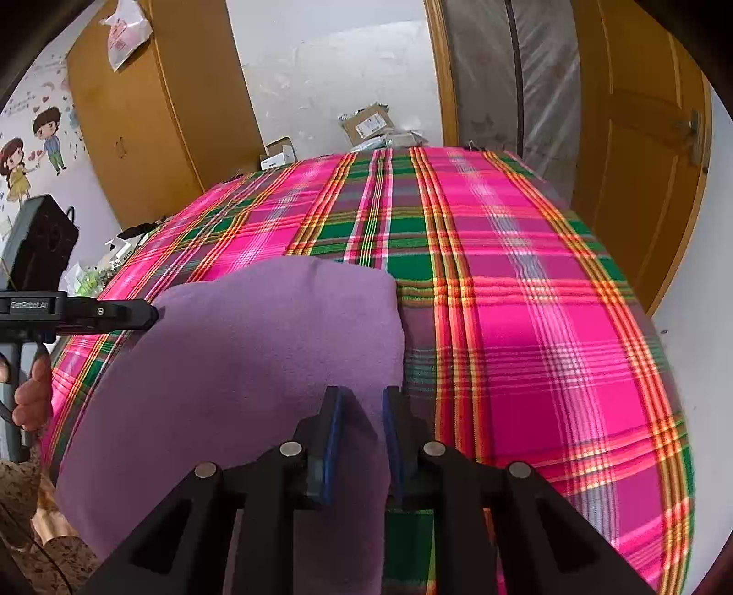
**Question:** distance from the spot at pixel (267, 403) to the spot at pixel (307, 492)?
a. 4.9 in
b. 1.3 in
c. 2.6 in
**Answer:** c.

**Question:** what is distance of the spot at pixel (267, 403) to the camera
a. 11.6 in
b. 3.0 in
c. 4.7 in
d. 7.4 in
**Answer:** c.

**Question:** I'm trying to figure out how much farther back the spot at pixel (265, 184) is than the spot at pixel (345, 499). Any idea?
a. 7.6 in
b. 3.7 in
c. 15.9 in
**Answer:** c.

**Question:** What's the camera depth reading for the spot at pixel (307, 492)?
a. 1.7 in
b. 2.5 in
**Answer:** b.

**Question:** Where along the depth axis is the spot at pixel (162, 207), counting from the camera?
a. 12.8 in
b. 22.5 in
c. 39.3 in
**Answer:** c.

